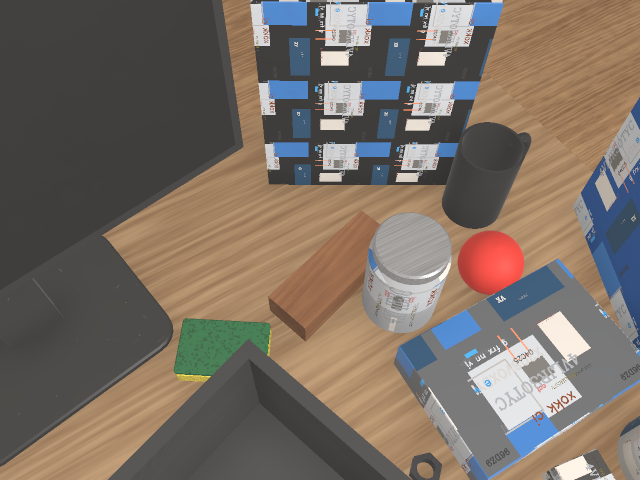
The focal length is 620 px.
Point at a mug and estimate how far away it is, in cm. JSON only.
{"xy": [478, 186], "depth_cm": 64.5}
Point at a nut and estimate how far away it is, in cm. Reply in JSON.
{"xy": [428, 460], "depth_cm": 56.5}
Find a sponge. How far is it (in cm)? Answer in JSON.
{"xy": [214, 345], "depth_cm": 60.6}
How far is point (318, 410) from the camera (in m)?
0.478
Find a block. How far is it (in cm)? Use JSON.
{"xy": [325, 278], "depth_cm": 63.7}
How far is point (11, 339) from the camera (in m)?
0.602
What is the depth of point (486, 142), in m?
0.680
